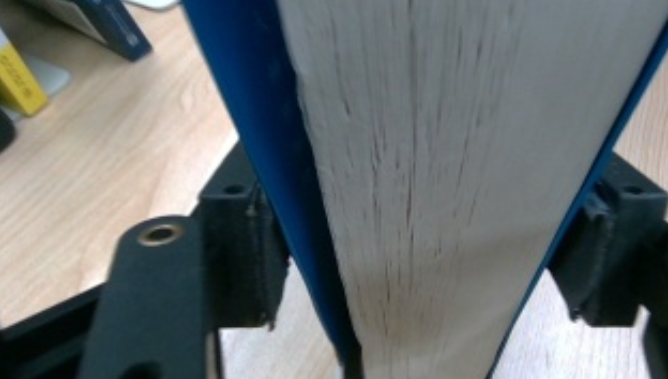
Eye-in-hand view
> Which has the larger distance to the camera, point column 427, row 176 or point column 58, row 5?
point column 58, row 5
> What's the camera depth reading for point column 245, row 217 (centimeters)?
7.9
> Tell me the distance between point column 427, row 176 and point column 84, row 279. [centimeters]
18.7
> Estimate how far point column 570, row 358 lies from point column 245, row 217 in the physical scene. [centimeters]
14.4
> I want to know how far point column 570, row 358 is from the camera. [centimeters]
16.5
